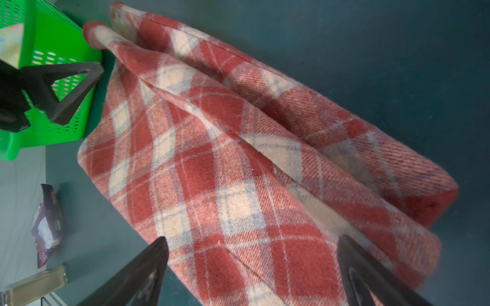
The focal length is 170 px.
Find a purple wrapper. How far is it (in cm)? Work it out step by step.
Location: (47, 225)
Edges: (44, 184), (49, 258)
Apparent size = √((49 − 44)² + (258 − 184)²) = 74 px
Real size ≈ 17.3 cm
Depth = focal length × real size / apparent size = 170 × 17.3 / 74 = 39.7 cm
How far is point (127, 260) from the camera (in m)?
0.29
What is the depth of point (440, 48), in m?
0.12
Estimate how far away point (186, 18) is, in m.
0.23
